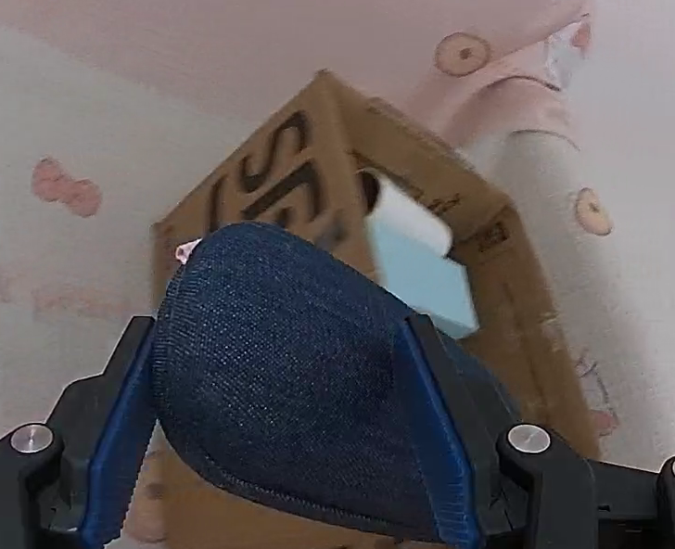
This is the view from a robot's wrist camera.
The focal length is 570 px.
the spot at pixel [617, 225] depth from viewpoint: 581 millimeters.
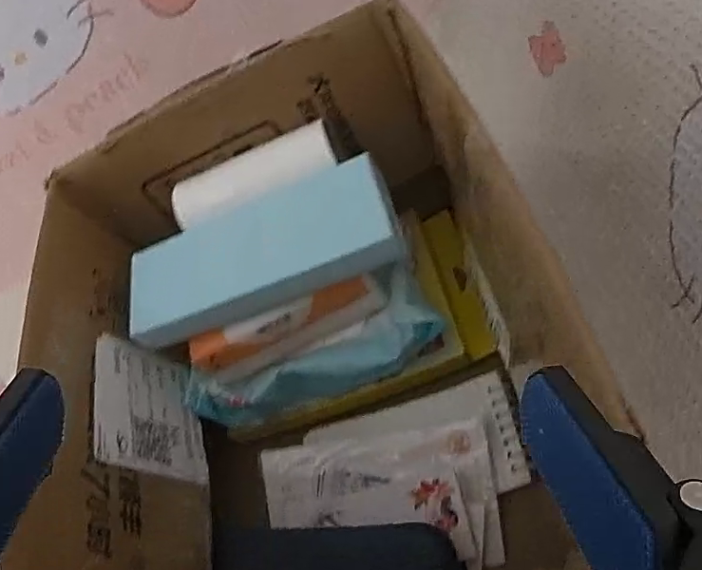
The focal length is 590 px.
the spot at pixel [174, 503] depth from viewpoint: 302 millimeters.
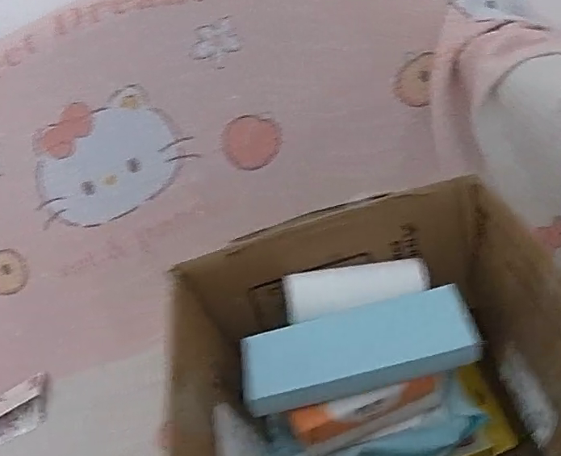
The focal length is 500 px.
the spot at pixel [58, 159] depth from viewpoint: 548 millimeters.
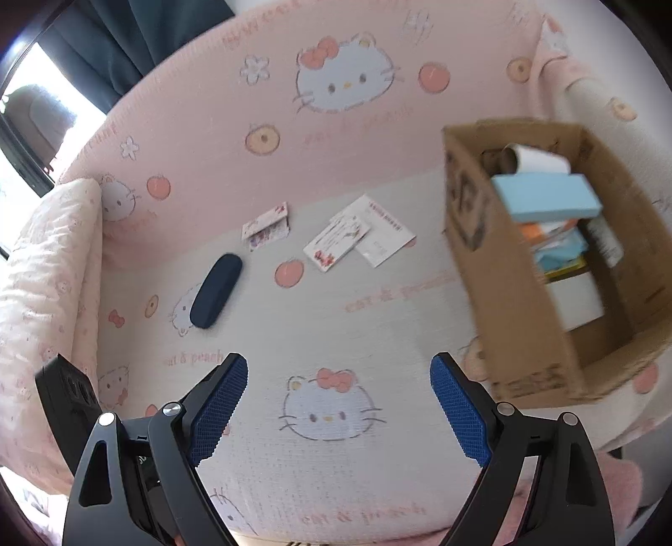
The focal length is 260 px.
the spot at pixel [200, 259] depth from viewpoint: 542 millimeters.
